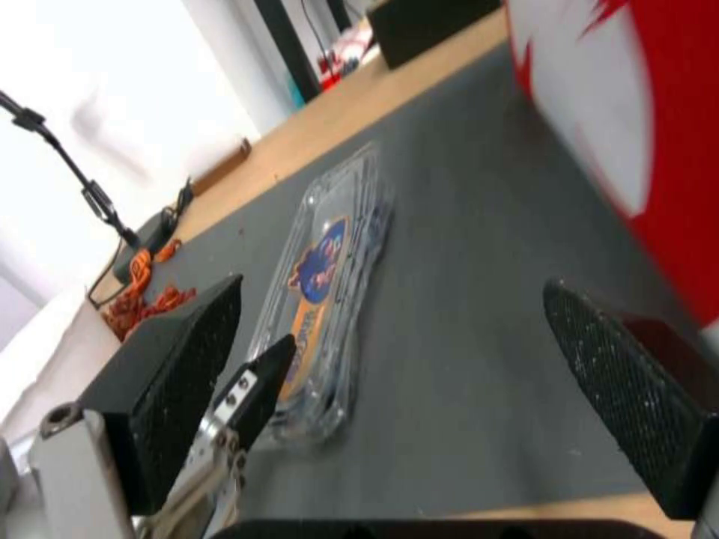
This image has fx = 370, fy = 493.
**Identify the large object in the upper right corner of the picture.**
It is a blurry red and white object that looks like a box or package.

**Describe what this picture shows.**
An open gripper with black pads reaches over a dark grey mat on a wooden table, with a clear plastic package with an orange and blue label on the left and a red and white object on the right.

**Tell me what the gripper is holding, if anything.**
Nothing, it's open and empty

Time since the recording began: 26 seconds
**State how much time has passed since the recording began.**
26 seconds

**How far back from the lens is the container at pixel [329, 284]?**
29.5 cm

**Quick one: the surface at [61, 272] nearer the lens than the surface at [471, 341]? (yes/no)**
no

**Roughly how far is the surface at [471, 341] from the container at pixel [329, 284] in the actual scene?**
11.7 cm

**Need the farther of the surface at [629, 109] and the surface at [286, 54] from the camera.**
the surface at [286, 54]

